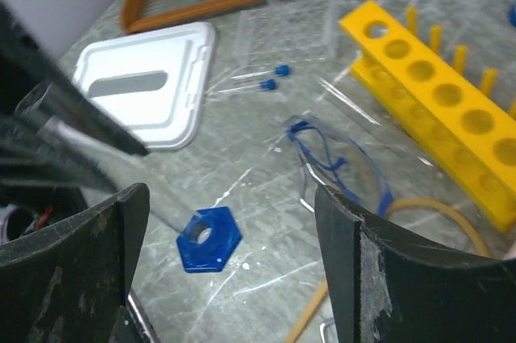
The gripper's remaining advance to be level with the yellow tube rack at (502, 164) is 0.073 metres.
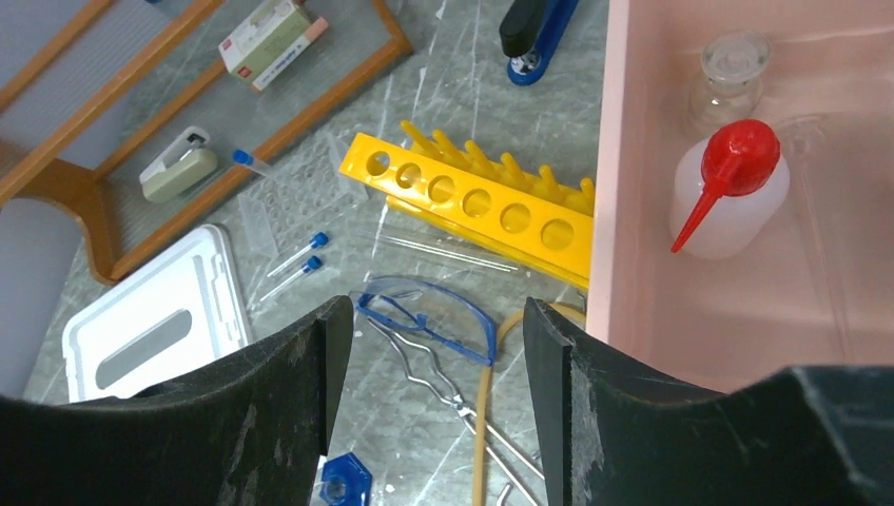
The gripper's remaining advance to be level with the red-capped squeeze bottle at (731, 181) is 0.094 metres.
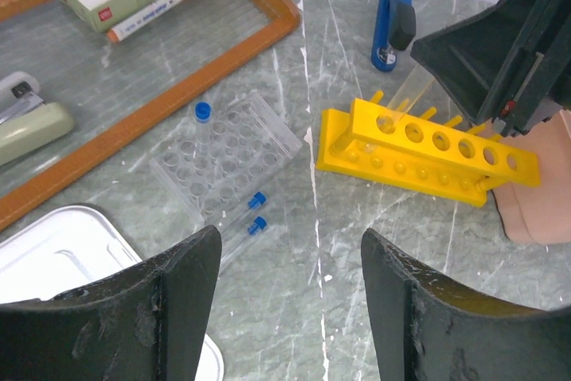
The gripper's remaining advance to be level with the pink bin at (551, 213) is 0.142 metres.
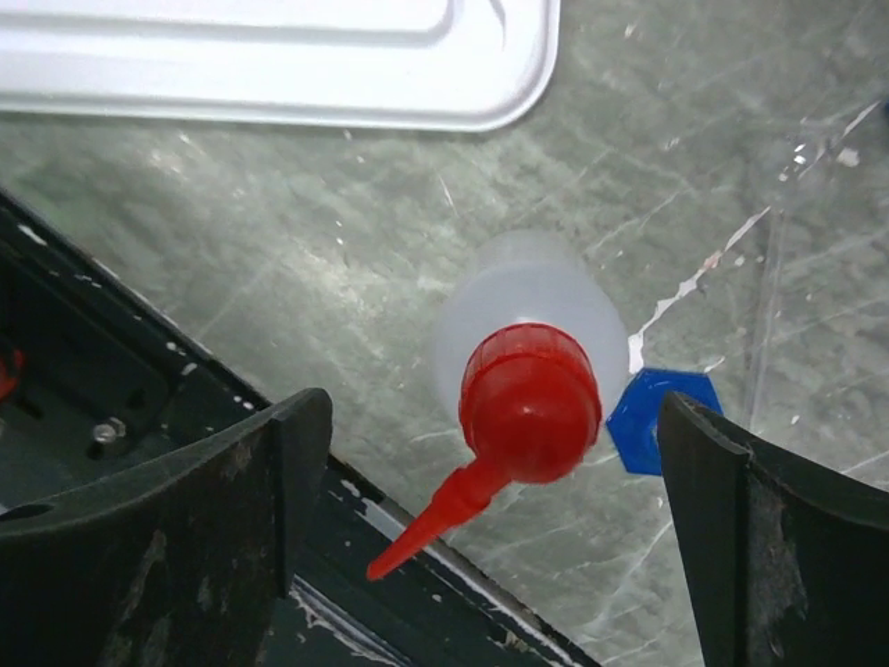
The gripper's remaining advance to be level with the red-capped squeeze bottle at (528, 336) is 0.009 metres.
